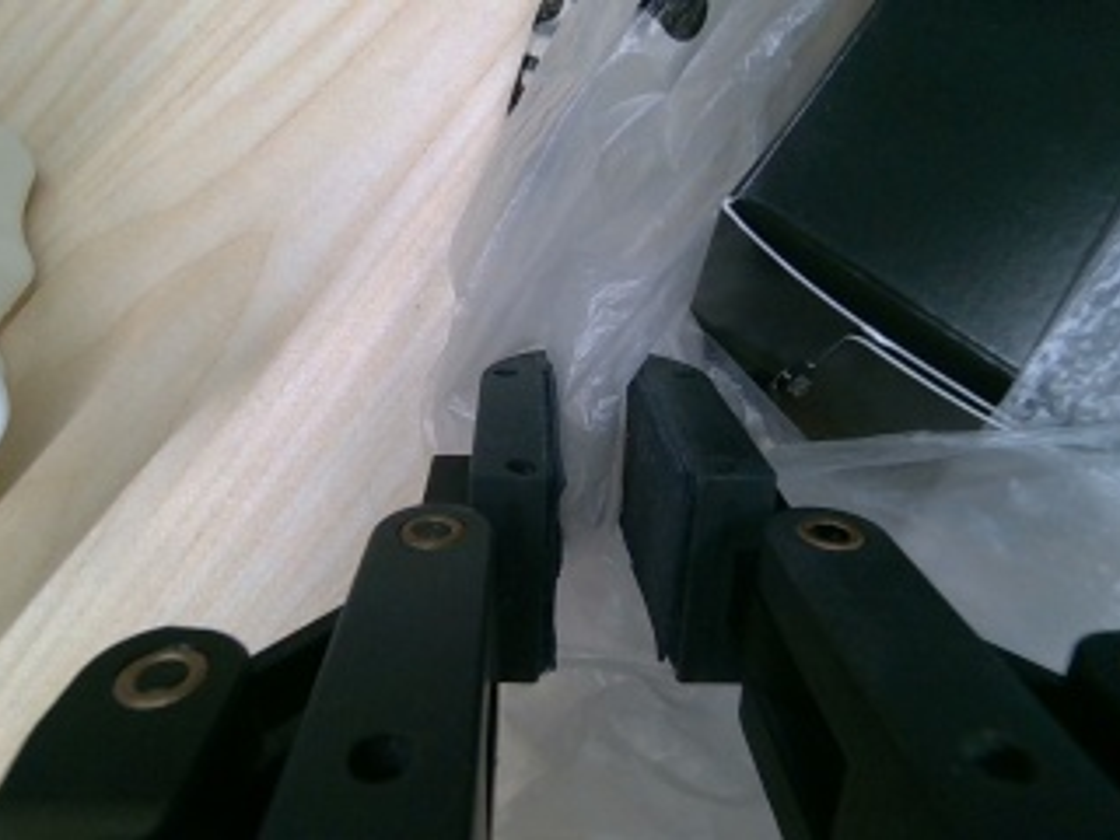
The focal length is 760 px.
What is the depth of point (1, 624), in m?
0.13
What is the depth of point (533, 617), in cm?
8.4
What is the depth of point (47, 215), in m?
0.15
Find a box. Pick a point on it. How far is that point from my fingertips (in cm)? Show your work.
Where the fingertips would meet: pixel (603, 434), depth ≈ 11.2 cm
Box: pixel (918, 218), depth ≈ 10.3 cm
Ahead = object depth - fingertip depth = 10.3 - 11.2 = -0.9 cm
Right of the fingertips ≈ 4.2 cm
Down from the fingertips ≈ -3.0 cm
Total distance = √(ahead² + right² + down²) = √((-0.9)² + 4.2² + (-3.0)²) = 5.2 cm
